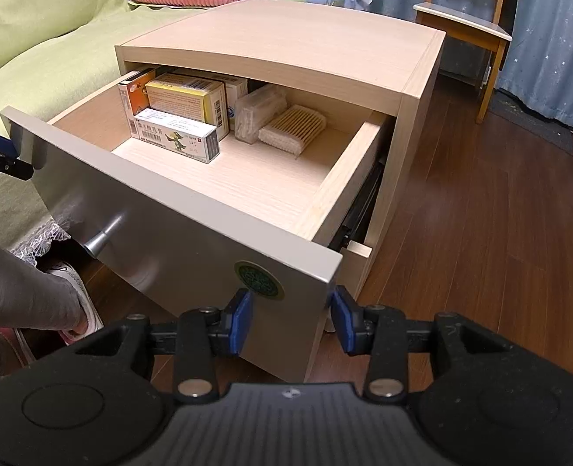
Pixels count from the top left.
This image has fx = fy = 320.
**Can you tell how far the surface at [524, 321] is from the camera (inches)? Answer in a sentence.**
The z-distance from the camera to the surface at [524, 321] is 23.4 in.

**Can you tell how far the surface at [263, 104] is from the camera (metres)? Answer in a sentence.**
The estimated depth of the surface at [263, 104] from the camera is 0.397 m.

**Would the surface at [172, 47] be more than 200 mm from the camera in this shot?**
Yes

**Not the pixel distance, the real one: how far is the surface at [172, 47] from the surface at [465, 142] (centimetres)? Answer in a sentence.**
In the real scene, the surface at [172, 47] and the surface at [465, 142] are separated by 109.4 cm, point to point.

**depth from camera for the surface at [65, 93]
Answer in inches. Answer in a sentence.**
Relative to the camera, the surface at [65, 93] sits at a depth of 17.9 in.

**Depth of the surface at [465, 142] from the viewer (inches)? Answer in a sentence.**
The surface at [465, 142] has a depth from the camera of 41.7 in.

